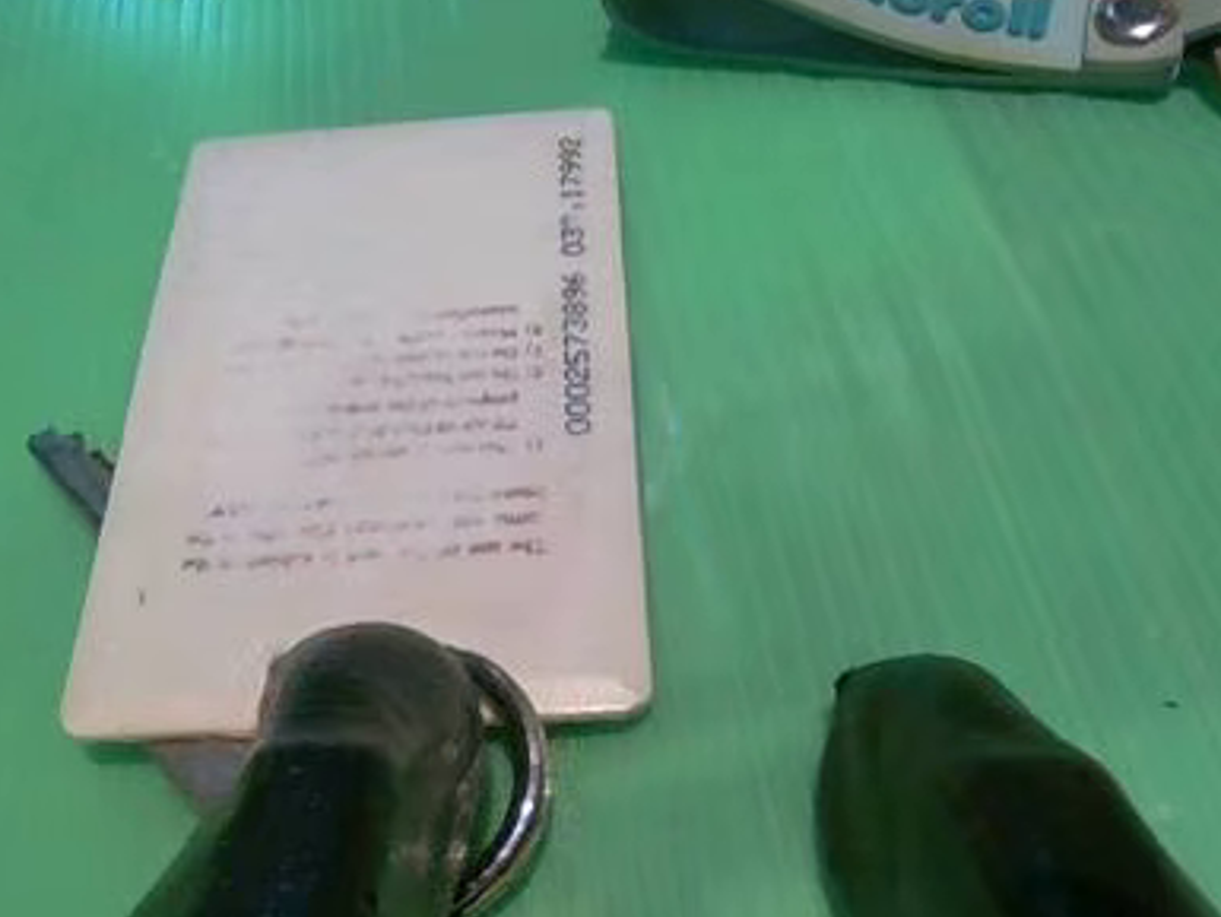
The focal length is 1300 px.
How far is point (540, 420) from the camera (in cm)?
13.0
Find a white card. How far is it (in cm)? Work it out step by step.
Pixel: (385, 404)
Edge pixels: (125, 435), (632, 413)
Size in pixels = sqrt((632 - 125)^2 + (435 - 413)^2) = 507 px
Real size: about 5.3 cm
Depth = focal length * real size / size in pixels = 1300 * 5.3 / 507 = 13.6 cm
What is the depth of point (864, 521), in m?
0.128
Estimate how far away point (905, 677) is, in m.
0.098
